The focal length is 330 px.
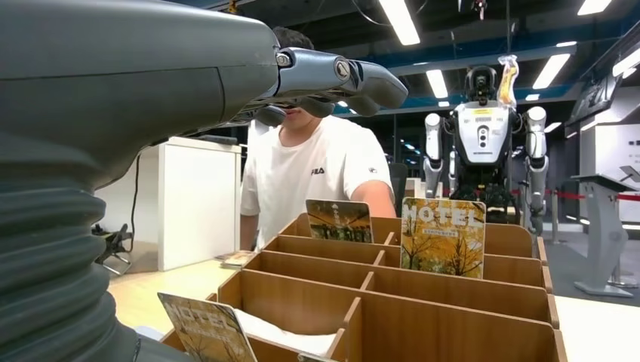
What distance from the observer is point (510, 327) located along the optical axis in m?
0.159

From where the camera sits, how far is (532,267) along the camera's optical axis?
20.0cm

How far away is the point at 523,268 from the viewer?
203 millimetres

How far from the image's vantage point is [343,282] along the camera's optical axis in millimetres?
236

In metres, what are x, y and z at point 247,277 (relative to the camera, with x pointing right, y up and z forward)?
(-0.054, -0.070, 0.244)

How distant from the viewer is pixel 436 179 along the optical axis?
6.688 feet

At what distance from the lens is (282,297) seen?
229 millimetres

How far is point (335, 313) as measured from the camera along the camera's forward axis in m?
0.210

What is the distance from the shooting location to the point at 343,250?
0.261 metres

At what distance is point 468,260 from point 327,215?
107 millimetres

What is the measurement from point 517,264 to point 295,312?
0.148 metres

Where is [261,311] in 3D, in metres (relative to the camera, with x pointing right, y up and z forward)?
(-0.043, -0.094, 0.239)

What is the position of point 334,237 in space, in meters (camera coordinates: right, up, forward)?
(0.012, -0.045, 0.268)

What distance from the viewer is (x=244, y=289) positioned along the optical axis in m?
0.246
